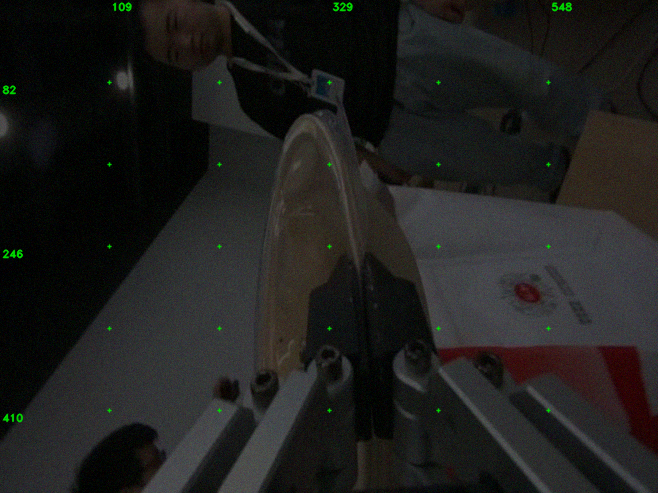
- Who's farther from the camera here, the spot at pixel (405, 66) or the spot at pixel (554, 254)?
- The spot at pixel (405, 66).
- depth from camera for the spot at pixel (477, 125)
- About 1089 mm from the camera.
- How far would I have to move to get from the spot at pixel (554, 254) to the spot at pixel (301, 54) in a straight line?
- It comes to 862 mm.
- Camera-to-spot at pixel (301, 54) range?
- Somewhere near 956 mm.
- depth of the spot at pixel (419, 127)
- Close to 1041 mm.
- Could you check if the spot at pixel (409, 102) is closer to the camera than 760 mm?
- No.
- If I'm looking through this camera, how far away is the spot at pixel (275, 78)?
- About 999 mm.
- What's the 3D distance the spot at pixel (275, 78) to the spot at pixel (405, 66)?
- Best guess: 387 mm.
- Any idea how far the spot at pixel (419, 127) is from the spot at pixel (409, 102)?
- Estimated: 71 mm.
